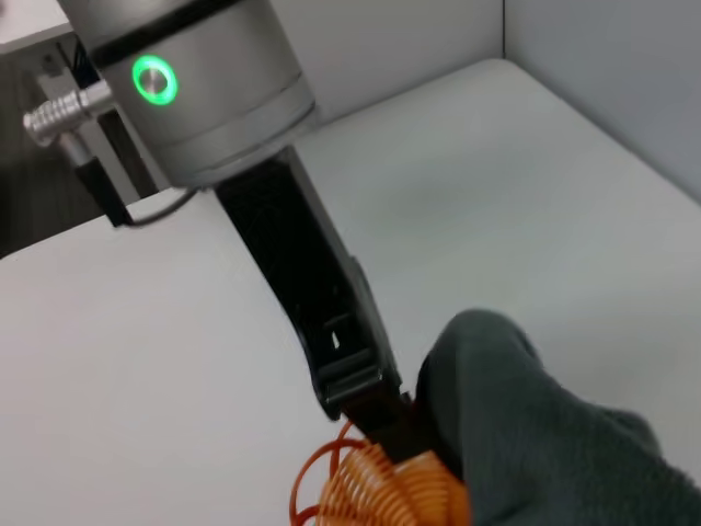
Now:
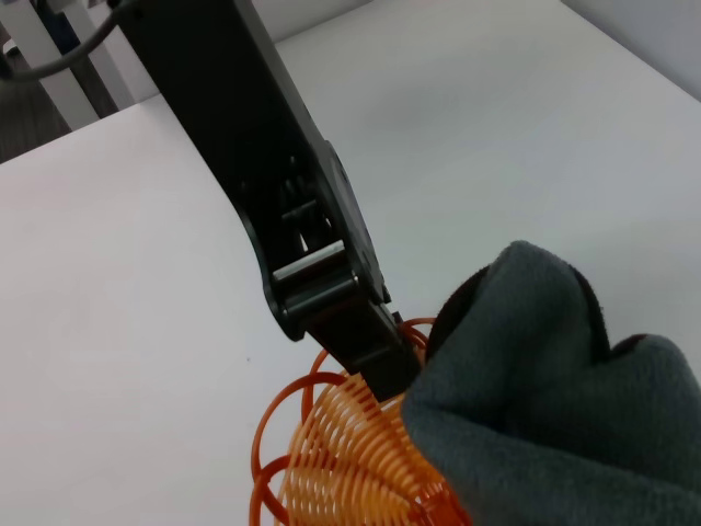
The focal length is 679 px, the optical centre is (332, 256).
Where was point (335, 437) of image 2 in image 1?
[357, 493]
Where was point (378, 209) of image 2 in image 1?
[391, 287]
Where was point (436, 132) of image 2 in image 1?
[444, 218]
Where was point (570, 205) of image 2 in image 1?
[562, 289]
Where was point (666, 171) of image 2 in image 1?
[648, 260]
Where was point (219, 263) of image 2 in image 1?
[249, 333]
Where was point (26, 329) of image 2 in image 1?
[75, 390]
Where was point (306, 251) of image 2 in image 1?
[339, 349]
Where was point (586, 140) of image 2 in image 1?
[577, 230]
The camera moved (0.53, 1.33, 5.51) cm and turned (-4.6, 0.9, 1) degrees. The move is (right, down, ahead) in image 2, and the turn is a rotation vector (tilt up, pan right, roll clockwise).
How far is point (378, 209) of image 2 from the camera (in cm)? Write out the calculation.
Same point in image 1: (391, 287)
Lens distortion: small
Corrected for the turn = (391, 287) rotated by (4.6, -0.9, -1) degrees = (380, 232)
Disparity in y = 232 - 209 = 23 px
Pixels from centre = 232 - 256 = -24 px
Depth = (focal length * move down - pixels from centre * move ahead) / disparity = (679 * 1.33 - (-24) * 5.51) / 23 = (903.07 - (-132.24)) / 23 = 1035.31 / 23 = 45.0 cm
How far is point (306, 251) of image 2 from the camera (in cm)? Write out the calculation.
Same point in image 1: (339, 349)
Lens distortion: small
Corrected for the turn = (339, 349) rotated by (4.6, -0.9, -1) degrees = (329, 294)
Disparity in y = 294 - 251 = 43 px
Pixels from centre = 294 - 256 = 38 px
Depth = (focal length * move down - pixels from centre * move ahead) / disparity = (679 * 1.33 - 38 * 5.51) / 43 = (903.07 - 209.38) / 43 = 693.69 / 43 = 16.1 cm
